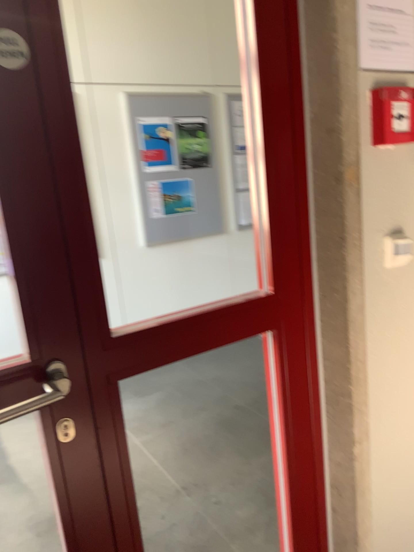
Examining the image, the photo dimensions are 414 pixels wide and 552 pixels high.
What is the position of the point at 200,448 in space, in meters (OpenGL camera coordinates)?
(-0.04, -0.91, -2.39)

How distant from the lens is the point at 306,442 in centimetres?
123

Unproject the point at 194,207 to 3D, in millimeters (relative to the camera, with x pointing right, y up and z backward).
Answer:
(-121, 594, -4027)

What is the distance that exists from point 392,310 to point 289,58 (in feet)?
2.32

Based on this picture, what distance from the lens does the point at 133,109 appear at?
3.60 m

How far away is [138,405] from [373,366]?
198 centimetres

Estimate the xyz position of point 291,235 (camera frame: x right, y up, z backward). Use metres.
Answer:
(0.20, 0.09, -1.10)

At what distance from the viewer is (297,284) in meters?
1.14

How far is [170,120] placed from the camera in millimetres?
3793

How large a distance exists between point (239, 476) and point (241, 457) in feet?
0.48

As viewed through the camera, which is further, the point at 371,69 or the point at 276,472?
the point at 276,472

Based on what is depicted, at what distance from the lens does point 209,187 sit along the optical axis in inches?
161

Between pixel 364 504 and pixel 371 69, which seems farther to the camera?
pixel 364 504

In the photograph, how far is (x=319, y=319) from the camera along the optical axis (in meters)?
1.16

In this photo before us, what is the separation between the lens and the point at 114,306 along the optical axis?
3.78m

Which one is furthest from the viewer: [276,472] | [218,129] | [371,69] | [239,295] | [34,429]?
[218,129]

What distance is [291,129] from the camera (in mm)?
1058

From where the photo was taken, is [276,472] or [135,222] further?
[135,222]

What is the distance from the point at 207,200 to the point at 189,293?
2.78 ft

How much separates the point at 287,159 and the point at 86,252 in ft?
1.69

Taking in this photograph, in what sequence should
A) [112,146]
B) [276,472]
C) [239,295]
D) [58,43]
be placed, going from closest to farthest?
[58,43]
[239,295]
[276,472]
[112,146]

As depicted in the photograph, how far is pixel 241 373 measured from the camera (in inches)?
130

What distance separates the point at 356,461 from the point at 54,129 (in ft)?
3.57
